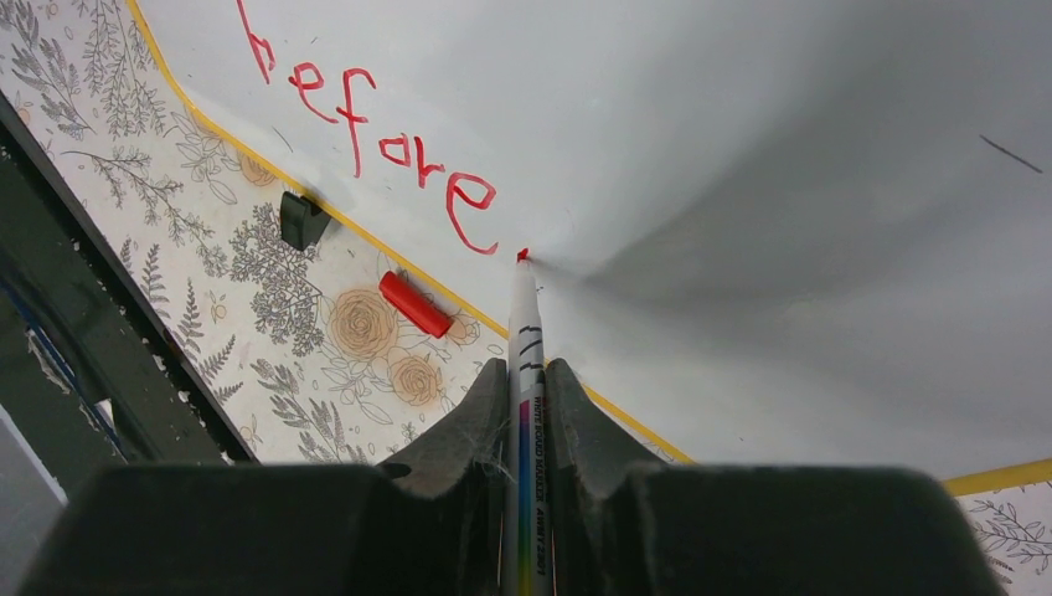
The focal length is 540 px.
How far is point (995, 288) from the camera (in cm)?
10.4
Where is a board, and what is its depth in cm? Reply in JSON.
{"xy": [757, 164], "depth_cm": 11.5}
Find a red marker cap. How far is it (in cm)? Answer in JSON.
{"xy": [400, 292], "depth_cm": 27.3}
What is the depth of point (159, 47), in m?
0.237
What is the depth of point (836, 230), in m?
0.115
